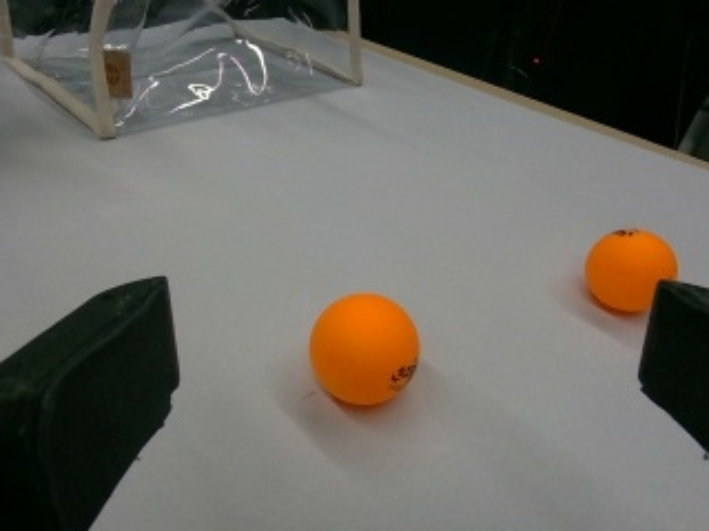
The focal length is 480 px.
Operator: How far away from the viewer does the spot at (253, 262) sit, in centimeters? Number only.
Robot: 24.3
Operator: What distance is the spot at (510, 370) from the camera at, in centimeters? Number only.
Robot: 20.1
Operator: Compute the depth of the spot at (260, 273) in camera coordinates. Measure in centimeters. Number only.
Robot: 23.8
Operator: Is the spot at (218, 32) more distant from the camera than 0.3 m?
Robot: Yes
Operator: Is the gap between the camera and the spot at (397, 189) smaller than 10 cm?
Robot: No
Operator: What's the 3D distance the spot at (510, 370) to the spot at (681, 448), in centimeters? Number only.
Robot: 6.7
